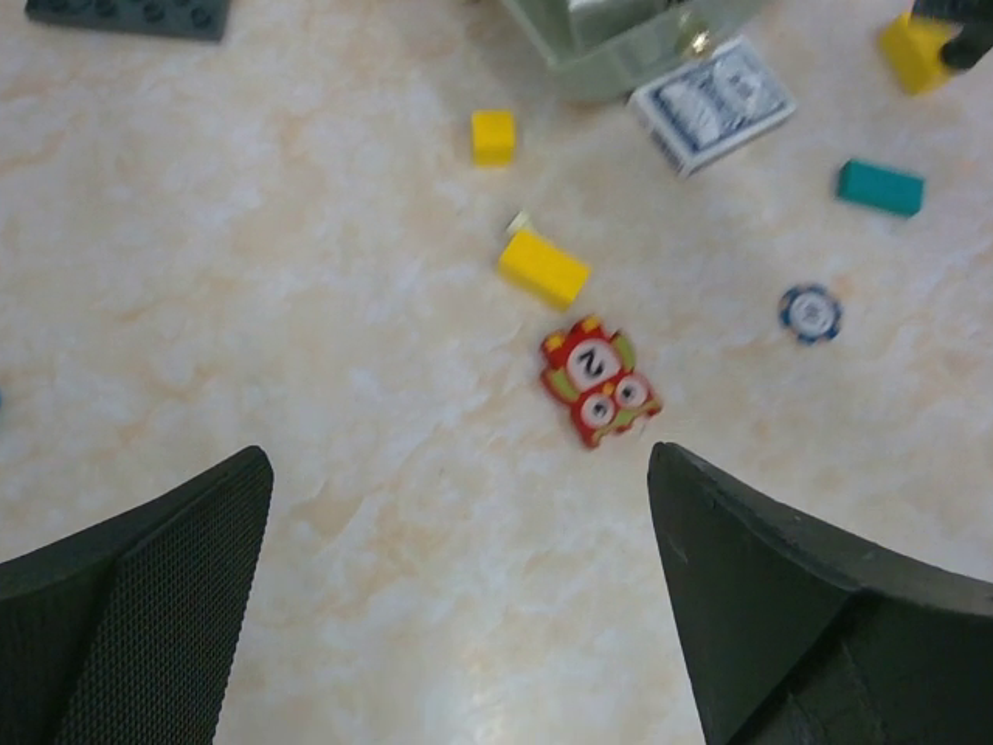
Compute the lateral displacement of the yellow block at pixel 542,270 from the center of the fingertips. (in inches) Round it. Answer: 2 in right
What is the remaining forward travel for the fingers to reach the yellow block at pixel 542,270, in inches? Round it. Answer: 9 in
